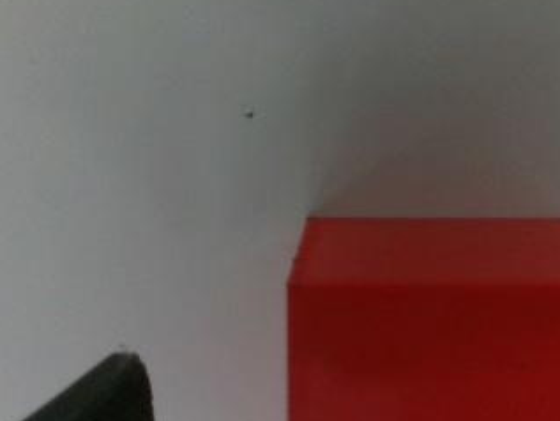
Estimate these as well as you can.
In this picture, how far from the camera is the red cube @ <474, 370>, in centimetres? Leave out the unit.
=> 10.7
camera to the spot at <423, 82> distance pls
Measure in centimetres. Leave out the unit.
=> 15.4
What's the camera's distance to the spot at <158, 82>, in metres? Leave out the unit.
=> 0.158
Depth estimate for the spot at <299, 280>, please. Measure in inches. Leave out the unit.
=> 4.4
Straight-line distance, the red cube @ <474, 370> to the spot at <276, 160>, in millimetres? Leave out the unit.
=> 68
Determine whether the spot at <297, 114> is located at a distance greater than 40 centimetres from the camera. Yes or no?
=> No.
